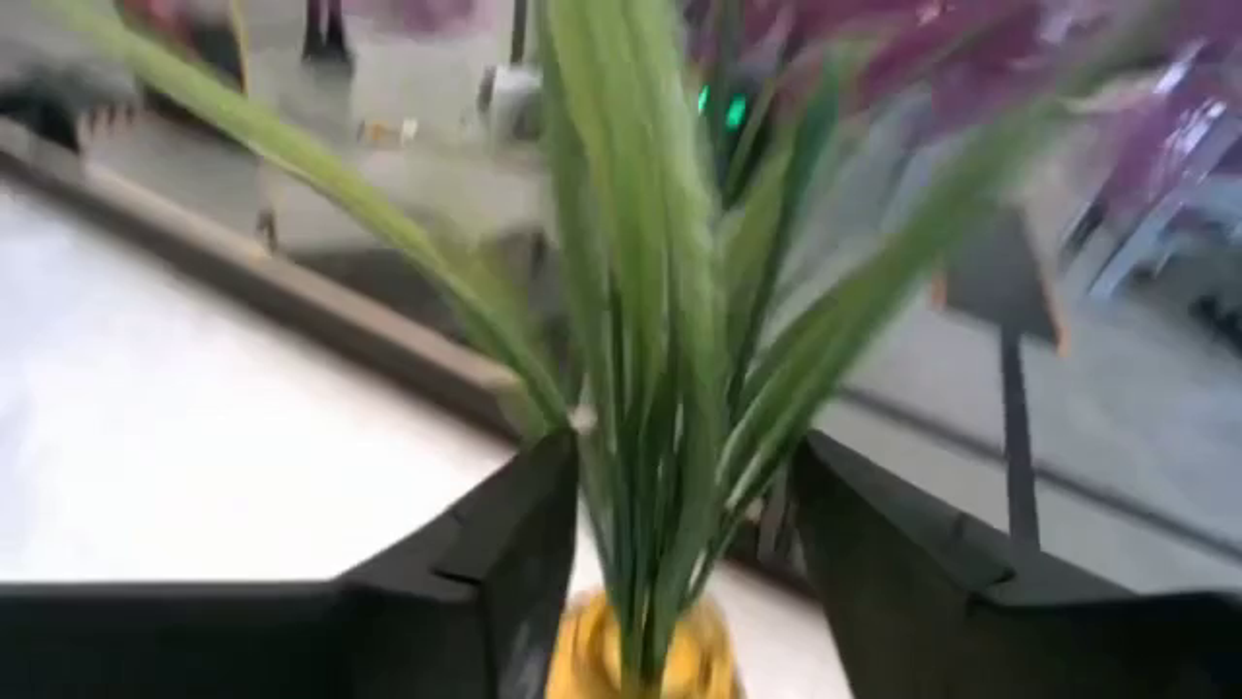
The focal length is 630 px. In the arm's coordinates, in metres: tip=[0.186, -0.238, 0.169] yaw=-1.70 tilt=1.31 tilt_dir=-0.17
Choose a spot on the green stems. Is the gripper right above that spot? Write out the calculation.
Green stems: at (651, 391)
Where the gripper would land: (690, 459)
Offset right in the picture ≈ -0.010 m
Offset up in the picture ≈ 0.000 m
Picture right, in the arm's axes = (cos(yaw), sin(yaw)) = (cos(-1.70), sin(-1.70)) = (-0.129, -0.992)
Picture up, in the arm's axes = (-sin(yaw), cos(yaw)) = (0.992, -0.129)
Move = offset right * picture right + offset up * picture up = -0.010 * (-0.129, -0.992) + 0.000 * (0.992, -0.129) = (0.001, 0.010) m
New position = tip + move = (0.186, -0.238) + (0.001, 0.010) = (0.187, -0.228) m
Length of the move = sqrt(0.001^2 + 0.010^2) = 0.010 m
Lined up (within 0.02 m)? 0.010 < 0.02, so yes
